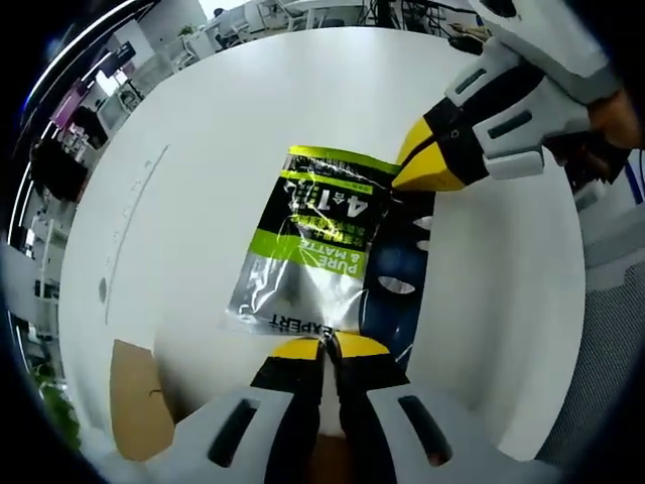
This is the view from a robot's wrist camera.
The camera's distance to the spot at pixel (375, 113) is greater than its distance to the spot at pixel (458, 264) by 5.6 centimeters.
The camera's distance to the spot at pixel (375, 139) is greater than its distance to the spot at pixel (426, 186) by 5.4 centimeters.
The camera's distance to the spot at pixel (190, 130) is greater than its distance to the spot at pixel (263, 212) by 8.0 centimeters.
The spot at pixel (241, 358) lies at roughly 12.6 centimeters from the camera.
